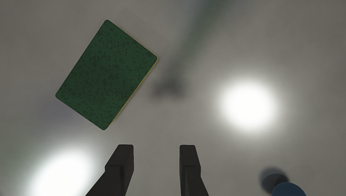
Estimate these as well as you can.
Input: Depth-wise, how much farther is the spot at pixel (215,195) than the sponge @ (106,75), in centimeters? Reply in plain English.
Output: Along the optical axis, the spot at pixel (215,195) is offset behind the sponge @ (106,75) by 5.5 cm.
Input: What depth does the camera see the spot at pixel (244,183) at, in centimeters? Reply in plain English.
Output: The distance between the lens and the spot at pixel (244,183) is 30.0 cm.
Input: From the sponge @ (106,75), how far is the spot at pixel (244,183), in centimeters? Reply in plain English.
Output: From the sponge @ (106,75) to the spot at pixel (244,183) it is 24.1 cm.
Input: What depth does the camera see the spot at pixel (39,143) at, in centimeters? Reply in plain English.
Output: By my estimate, the spot at pixel (39,143) is 29.0 cm from the camera.
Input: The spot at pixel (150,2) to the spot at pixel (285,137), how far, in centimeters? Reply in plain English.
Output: Between the spot at pixel (150,2) and the spot at pixel (285,137), the distance is 25.4 cm.
